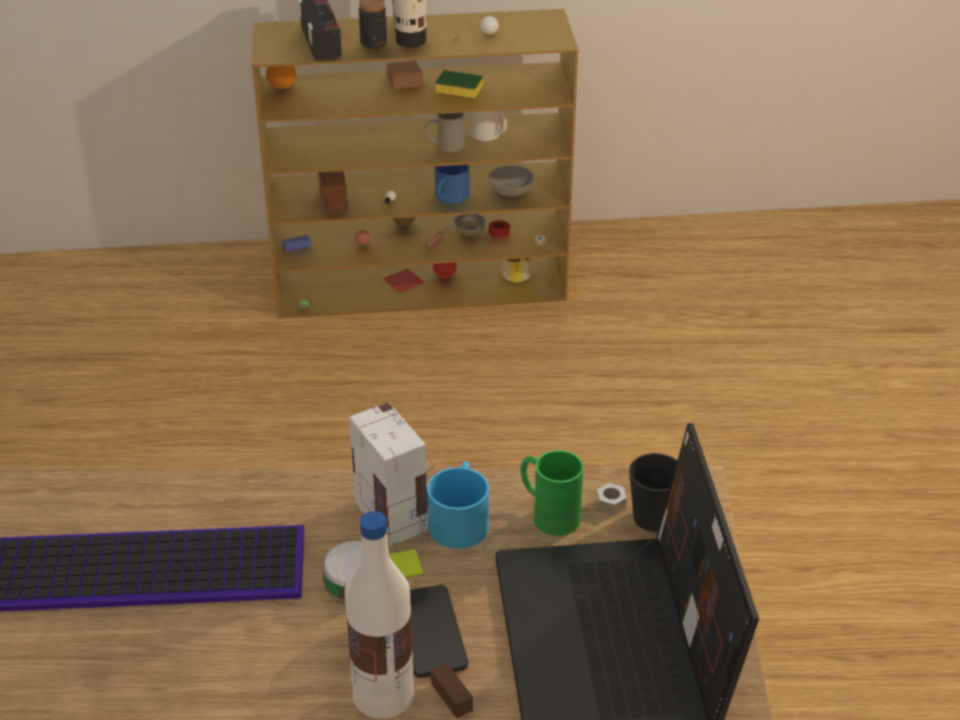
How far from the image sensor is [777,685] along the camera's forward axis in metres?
3.05

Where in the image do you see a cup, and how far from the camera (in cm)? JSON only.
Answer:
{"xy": [650, 488], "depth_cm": 204.4}

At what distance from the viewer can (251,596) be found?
78.52 inches

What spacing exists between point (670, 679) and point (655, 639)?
0.07m

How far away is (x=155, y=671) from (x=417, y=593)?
352 mm

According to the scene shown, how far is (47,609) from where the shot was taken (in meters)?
1.99

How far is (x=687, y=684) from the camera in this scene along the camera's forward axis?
1.88 meters

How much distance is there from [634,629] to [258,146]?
2.53m

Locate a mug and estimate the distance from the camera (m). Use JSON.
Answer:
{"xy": [458, 495], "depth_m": 2.128}

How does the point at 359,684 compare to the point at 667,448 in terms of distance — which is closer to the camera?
the point at 359,684

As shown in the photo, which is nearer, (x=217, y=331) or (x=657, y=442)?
(x=657, y=442)

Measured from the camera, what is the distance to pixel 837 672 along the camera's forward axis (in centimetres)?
307.3

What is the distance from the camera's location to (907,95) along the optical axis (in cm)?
426.4

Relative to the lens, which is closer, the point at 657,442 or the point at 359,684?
the point at 359,684

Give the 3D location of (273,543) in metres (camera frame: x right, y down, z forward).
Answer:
(-0.283, 0.252, 2.063)

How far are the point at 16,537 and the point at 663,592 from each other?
35.00 inches

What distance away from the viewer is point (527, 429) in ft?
12.04

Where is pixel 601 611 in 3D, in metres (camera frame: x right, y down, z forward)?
(0.159, 0.329, 1.970)

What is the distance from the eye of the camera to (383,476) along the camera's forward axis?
2007 mm
